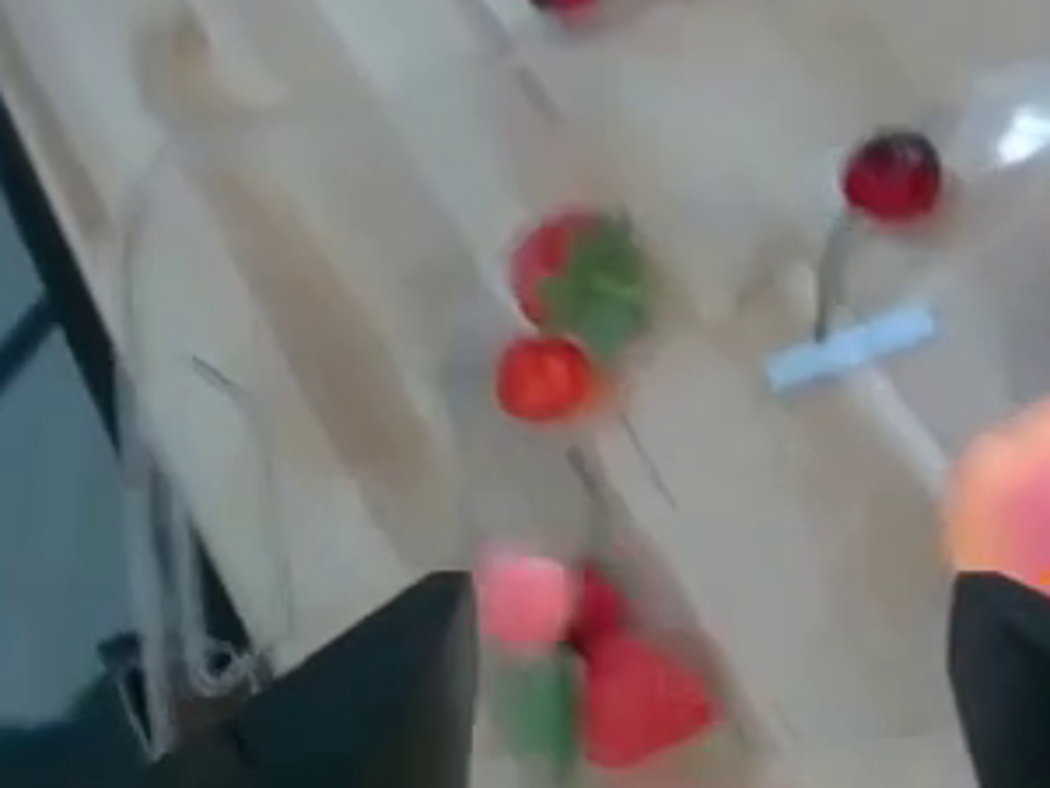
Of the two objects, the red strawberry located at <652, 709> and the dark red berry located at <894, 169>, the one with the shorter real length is the dark red berry.
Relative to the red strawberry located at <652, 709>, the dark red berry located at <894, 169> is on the right in the image.
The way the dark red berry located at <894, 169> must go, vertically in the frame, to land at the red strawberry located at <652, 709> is down.
